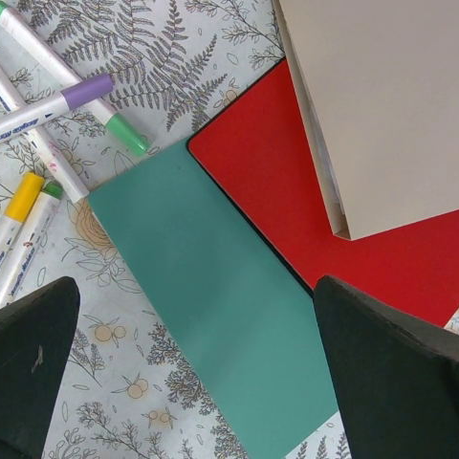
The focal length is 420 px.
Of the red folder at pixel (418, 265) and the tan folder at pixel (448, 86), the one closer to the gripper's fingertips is the red folder.
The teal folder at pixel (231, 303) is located 15 cm from the end effector's fingertips.
